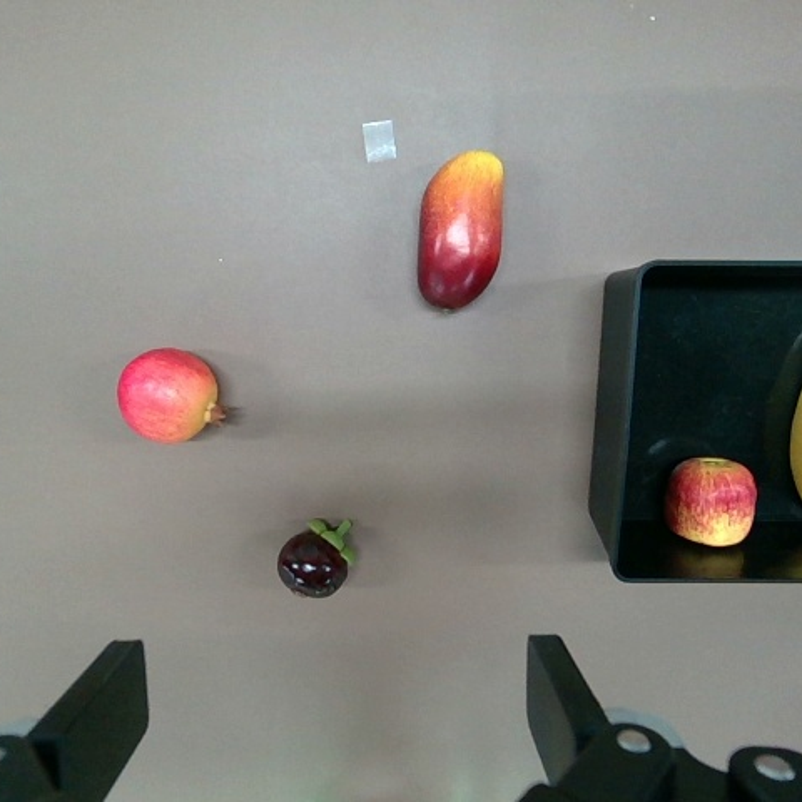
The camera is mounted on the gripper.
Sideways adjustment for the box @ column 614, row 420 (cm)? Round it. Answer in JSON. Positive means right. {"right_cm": 19}
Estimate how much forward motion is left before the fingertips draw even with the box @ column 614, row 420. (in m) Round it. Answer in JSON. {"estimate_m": 0.34}
